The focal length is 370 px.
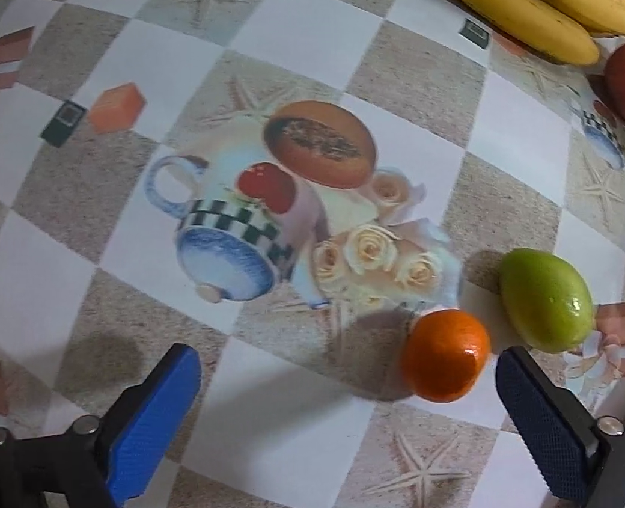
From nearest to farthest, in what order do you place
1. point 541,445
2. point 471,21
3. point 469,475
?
point 541,445 < point 469,475 < point 471,21

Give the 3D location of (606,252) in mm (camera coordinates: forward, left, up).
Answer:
(169, -174, -1)

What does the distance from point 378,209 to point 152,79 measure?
13.0 cm

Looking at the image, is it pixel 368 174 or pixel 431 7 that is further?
pixel 431 7

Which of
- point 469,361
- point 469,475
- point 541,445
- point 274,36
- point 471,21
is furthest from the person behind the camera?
point 471,21

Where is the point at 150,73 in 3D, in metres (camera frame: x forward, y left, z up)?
(0.159, 0.085, 0.091)

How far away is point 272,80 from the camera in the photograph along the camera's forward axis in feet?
0.541

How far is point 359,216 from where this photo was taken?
0.158 meters

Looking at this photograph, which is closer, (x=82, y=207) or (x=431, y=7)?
(x=82, y=207)

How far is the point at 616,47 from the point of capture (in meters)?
0.216

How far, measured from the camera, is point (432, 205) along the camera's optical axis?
16.2 cm

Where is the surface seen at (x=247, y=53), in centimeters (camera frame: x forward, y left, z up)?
(16.6, 3.5, 10.1)

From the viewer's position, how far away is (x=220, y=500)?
5.10 inches

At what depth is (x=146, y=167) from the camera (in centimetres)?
15.2

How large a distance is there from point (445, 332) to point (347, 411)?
0.054 meters

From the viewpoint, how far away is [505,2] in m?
0.169

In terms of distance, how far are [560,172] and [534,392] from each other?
5.86 inches

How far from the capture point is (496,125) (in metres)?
0.172

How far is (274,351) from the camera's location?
0.145m

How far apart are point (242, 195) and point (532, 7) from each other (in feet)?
0.699

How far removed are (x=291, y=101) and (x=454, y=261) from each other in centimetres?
10.6

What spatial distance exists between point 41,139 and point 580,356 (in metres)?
0.310
